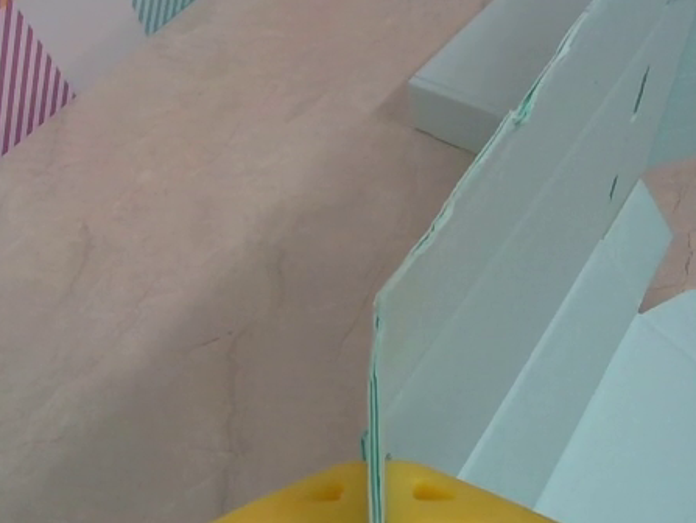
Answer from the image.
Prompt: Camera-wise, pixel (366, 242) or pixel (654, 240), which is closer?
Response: pixel (654, 240)

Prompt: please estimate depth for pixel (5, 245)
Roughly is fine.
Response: 415 mm

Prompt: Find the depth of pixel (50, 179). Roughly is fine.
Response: 446 mm

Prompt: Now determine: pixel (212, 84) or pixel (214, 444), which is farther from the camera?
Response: pixel (212, 84)

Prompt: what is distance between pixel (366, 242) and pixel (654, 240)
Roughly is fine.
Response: 159 mm

